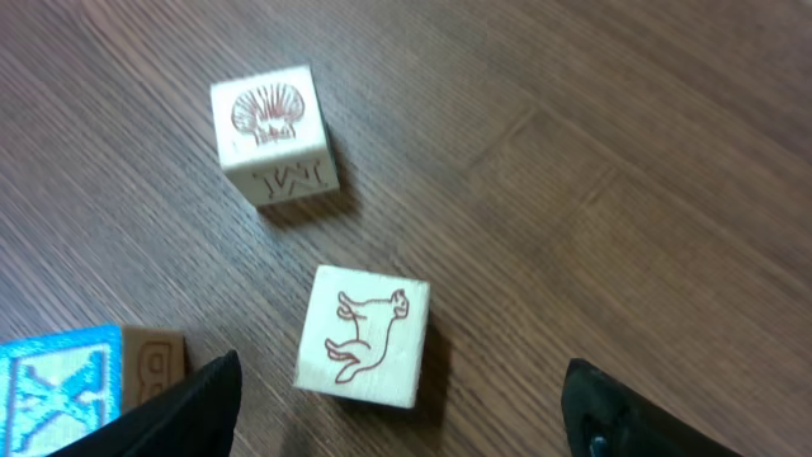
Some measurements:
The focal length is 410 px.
As the camera sees it, on which side, right or left, is the blue-faced cube at (85, 373) free to be touched without a sideways swipe also catching the horse cube at (368, 309)?
A: right B: left
B
Would a line sliding down from the top of the photo reach the shell drawing before the horse cube at (368, 309)?
A: yes B: no
A
Suppose the blue-faced cube at (85, 373) stays put and the shell drawing gets nudged toward it. Seen from the camera, does the shell drawing slide left or right?
A: right B: left
B
If the screen darkens row by row starting at the bottom, which of the shell drawing or the blue-faced cube at (85, 373) goes dark first?
A: the blue-faced cube B: the shell drawing
A
In a selfie-style mirrored version of this photo, is the shell drawing on the left side?
A: yes B: no
B
